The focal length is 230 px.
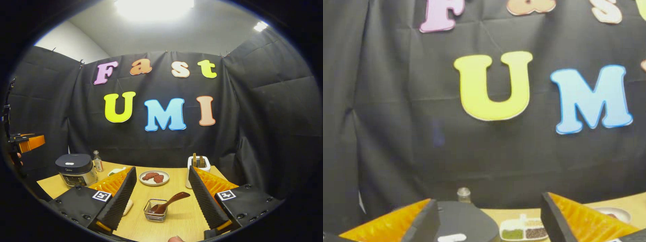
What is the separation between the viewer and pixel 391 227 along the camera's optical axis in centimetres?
10.4

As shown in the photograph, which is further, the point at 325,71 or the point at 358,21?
the point at 358,21

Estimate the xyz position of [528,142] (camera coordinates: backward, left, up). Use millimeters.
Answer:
(-960, -194, -111)

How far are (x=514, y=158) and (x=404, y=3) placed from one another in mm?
1143

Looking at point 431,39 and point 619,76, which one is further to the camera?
point 431,39

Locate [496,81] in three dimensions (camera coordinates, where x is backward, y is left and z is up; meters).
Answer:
(-0.981, -0.053, 0.202)

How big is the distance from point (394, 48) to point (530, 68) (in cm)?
71.6

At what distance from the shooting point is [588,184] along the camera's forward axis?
3.000 ft

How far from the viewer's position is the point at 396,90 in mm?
1032

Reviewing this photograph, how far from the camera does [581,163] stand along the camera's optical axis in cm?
92.2

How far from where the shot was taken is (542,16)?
96.6cm

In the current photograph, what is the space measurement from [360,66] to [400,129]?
47.0 cm

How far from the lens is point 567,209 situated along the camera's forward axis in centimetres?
12.3

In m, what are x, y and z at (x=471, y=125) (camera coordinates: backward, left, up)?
(-0.990, 0.056, -0.022)

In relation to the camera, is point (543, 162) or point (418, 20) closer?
point (543, 162)

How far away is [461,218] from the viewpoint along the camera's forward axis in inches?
19.85

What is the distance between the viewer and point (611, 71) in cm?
90.6

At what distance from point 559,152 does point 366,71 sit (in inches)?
42.52

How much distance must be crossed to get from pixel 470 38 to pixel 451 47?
11.1 centimetres

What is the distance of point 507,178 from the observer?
3.175ft

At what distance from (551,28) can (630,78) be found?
48.6cm
